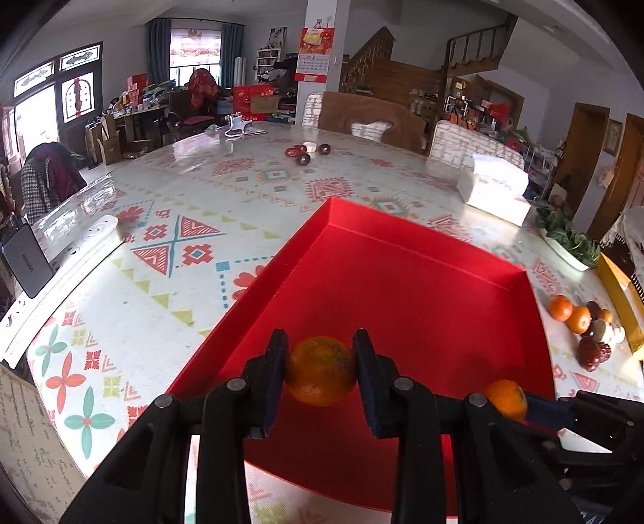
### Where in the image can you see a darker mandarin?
[320, 371]

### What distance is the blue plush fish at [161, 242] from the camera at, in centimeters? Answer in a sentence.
I can't spot any blue plush fish.

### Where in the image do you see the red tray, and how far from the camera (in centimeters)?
[402, 242], 24.5 cm

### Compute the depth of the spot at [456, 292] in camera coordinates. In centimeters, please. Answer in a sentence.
Relative to the camera, the spot at [456, 292] sits at a depth of 21.1 cm.

